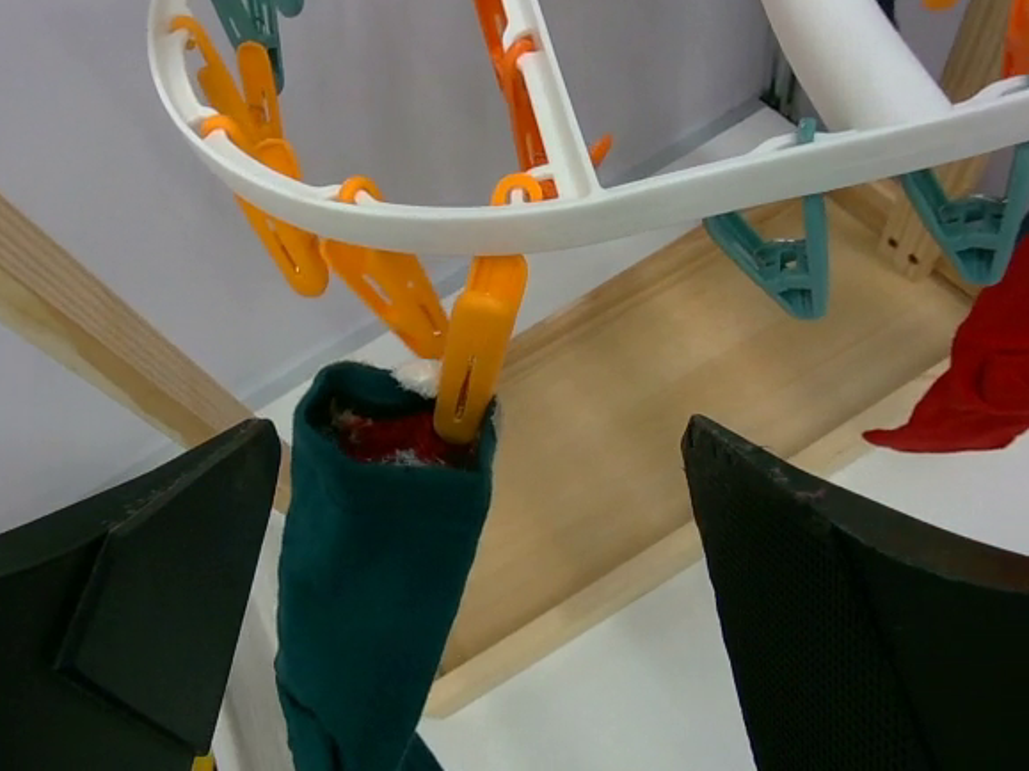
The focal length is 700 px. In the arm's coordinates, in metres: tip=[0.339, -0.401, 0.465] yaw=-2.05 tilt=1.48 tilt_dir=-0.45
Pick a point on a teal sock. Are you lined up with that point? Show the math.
Teal sock: at (375, 612)
Where the gripper would land, going straight down: (622, 709)
Gap right in the image: about -0.045 m
Gap up in the image: about -0.019 m (as if seen from straight overhead; perspective puts the point's pixel above the landing spot)
Image right, in the arm's axes = (cos(yaw), sin(yaw)) = (cos(-2.05), sin(-2.05)) = (-0.461, -0.887)
Image up, in the arm's axes = (-sin(yaw), cos(yaw)) = (0.887, -0.461)
Move = gap right * image right + gap up * image up = -0.045 * (-0.461, -0.887) + (-0.019) * (0.887, -0.461) = (0.004, 0.049) m
Target = tip + move = (0.339, -0.401) + (0.004, 0.049) = (0.343, -0.352) m
Length of the move = sqrt(0.004^2 + 0.049^2) = 0.049 m
Lined up (within 0.02 m)? 0.049 >= 0.02, so no
